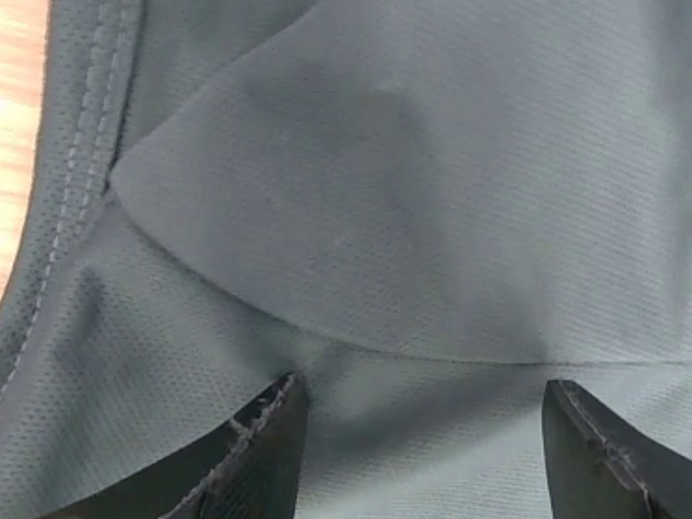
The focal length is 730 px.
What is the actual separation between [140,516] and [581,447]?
0.209ft

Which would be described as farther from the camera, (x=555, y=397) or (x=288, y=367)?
(x=288, y=367)

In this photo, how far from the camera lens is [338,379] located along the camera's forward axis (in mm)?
153

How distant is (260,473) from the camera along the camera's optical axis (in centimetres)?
11.2

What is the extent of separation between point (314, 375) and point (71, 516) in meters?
0.074

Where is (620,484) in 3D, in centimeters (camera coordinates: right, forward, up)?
(3.4, 8.6, -2.8)

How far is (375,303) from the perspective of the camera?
14.8cm

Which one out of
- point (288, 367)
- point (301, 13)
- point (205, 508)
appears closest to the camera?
point (205, 508)

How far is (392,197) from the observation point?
141 millimetres

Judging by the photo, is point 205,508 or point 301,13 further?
point 301,13

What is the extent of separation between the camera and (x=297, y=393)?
0.473 ft

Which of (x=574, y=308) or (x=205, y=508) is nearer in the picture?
(x=205, y=508)

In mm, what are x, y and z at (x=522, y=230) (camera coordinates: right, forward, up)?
(36, 146, 6)

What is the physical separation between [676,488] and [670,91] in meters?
0.087

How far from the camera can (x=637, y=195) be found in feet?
0.479

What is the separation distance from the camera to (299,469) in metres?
0.147

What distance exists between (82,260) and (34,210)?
0.012 metres

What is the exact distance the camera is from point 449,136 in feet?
0.452

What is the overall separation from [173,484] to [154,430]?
2.47 inches

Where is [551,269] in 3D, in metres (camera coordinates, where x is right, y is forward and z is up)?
(0.043, 0.150, -0.002)

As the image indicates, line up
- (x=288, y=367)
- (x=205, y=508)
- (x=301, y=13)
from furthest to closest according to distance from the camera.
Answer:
1. (x=288, y=367)
2. (x=301, y=13)
3. (x=205, y=508)

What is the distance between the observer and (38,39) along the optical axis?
0.126 meters

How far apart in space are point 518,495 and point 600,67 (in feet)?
0.328
